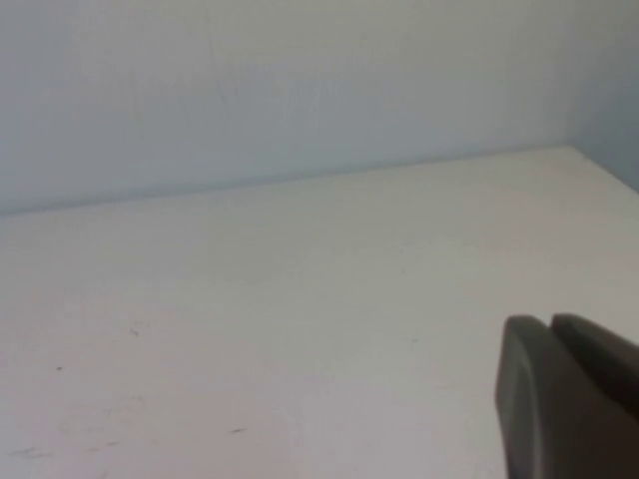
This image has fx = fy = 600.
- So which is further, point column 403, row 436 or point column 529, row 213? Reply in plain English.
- In terms of distance to the camera, between point column 403, row 436 and point column 529, row 213 the larger belongs to point column 529, row 213.
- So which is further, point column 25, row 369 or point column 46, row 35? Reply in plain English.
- In terms of distance to the camera, between point column 25, row 369 and point column 46, row 35 the larger belongs to point column 46, row 35.
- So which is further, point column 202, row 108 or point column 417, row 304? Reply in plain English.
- In terms of distance to the camera, between point column 202, row 108 and point column 417, row 304 the larger belongs to point column 202, row 108.
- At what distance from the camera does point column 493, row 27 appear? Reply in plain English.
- Point column 493, row 27 has a depth from the camera of 64.5 centimeters.
